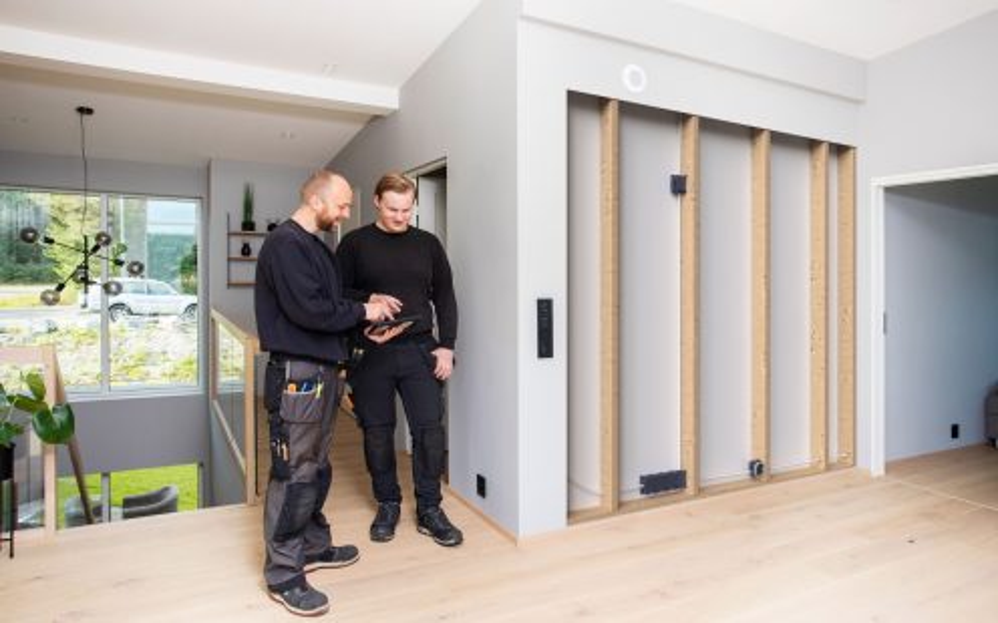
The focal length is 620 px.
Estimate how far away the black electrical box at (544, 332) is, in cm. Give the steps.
Opposite edges: (544, 297), (545, 358)
Real size ≈ 28.0 cm
Size in pixels = √((545 − 544)² + (358 − 297)²) = 61 px
Depth = focal length × real size ÷ size in pixels = 620 × 28.0 ÷ 61 = 284.6 cm
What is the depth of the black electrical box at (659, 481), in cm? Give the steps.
Opposite edges: (639, 486), (686, 478)
Real size ≈ 25.7 cm
Size in pixels = √((686 − 639)² + (486 − 478)²) = 48 px
Depth = focal length × real size ÷ size in pixels = 620 × 25.7 ÷ 48 = 332.0 cm
